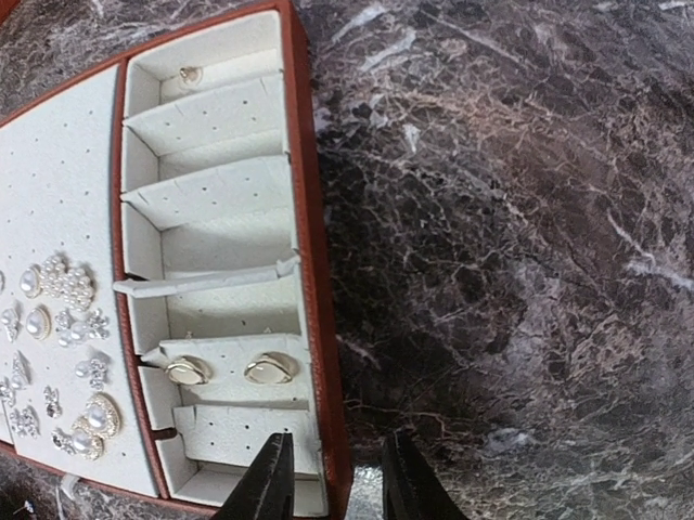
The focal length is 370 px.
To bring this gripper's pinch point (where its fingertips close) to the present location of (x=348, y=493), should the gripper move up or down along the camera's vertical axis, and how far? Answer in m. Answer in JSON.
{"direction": "down", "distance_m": 0.019}

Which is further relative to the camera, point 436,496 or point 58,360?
point 58,360

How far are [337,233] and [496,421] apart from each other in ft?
0.256

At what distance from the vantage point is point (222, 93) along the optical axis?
9.4 centimetres

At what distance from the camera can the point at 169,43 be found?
97 millimetres

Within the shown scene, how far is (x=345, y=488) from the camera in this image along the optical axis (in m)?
0.096

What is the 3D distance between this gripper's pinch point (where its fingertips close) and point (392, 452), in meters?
0.018

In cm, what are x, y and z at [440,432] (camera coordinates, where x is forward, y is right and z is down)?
(10.6, 3.3, 5.4)

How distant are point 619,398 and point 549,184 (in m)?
0.077

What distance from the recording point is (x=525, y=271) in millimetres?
102

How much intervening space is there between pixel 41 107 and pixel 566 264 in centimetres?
19.7

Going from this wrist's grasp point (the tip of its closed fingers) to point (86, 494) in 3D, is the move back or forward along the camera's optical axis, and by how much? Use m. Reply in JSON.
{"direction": "forward", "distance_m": 0.036}

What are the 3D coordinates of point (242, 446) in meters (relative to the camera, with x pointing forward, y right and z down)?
(0.102, -0.029, 0.057)

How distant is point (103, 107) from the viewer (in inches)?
3.91

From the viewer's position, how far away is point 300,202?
0.295 feet

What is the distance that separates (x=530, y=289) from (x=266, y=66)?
11.0cm

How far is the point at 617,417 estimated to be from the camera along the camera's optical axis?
9.6 centimetres

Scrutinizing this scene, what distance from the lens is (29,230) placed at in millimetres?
105

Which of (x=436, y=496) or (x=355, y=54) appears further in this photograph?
(x=355, y=54)

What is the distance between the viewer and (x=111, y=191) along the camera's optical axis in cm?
9.8

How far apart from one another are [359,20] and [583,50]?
82mm

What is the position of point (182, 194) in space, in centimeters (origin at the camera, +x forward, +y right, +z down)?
(10.0, -4.5, -1.9)

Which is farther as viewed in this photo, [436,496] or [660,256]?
[660,256]

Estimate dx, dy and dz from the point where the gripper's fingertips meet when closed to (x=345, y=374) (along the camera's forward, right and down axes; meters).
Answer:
(0.017, 0.002, -0.017)

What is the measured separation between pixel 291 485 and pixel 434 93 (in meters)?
0.121
